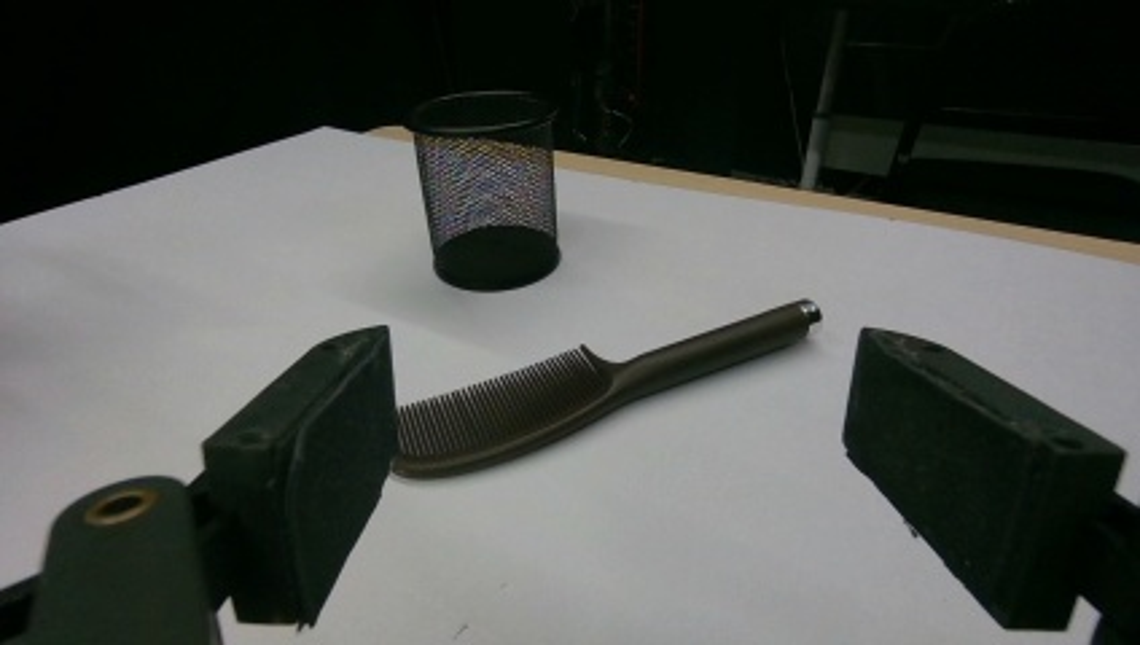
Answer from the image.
(1) Scanning the image like a line of Arabic text, which would you come to first, the handle or the cup?
Solution: The handle
(2) Suppose I mirror this picture across its horizontal axis. Would the handle then appear on the left or right?
Solution: Right
